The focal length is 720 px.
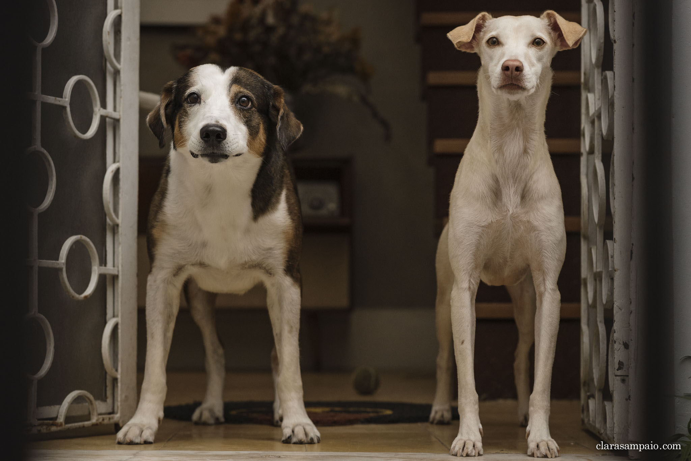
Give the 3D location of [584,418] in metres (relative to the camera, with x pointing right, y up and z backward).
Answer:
(0.87, -0.68, -2.60)

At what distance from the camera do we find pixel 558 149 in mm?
3346

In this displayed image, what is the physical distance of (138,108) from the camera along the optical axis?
2.66m

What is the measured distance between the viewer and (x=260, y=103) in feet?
7.82

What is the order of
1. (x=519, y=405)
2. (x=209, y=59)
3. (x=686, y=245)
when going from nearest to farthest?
(x=686, y=245)
(x=519, y=405)
(x=209, y=59)

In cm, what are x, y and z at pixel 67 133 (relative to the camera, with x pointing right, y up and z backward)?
(-93, 32, -238)

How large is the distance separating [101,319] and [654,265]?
1790 millimetres

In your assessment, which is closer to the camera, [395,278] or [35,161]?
[35,161]

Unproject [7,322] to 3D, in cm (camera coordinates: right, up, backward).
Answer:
(-58, -16, -124)

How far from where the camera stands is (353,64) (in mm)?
5016

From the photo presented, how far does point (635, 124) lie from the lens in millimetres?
1985

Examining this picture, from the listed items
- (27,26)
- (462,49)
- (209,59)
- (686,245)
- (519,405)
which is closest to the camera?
(27,26)

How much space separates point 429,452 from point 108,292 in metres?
1.24

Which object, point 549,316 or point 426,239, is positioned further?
point 426,239

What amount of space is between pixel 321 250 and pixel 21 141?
3.41m

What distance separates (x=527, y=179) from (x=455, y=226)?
26 cm

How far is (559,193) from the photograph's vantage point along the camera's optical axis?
2.17 metres

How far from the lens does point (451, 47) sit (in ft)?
11.8

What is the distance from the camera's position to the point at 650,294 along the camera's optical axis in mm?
1938

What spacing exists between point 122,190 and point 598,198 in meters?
1.64

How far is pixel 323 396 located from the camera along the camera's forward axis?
3592 mm

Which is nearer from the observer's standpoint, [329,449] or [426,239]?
[329,449]

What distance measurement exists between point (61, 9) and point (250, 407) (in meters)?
1.78
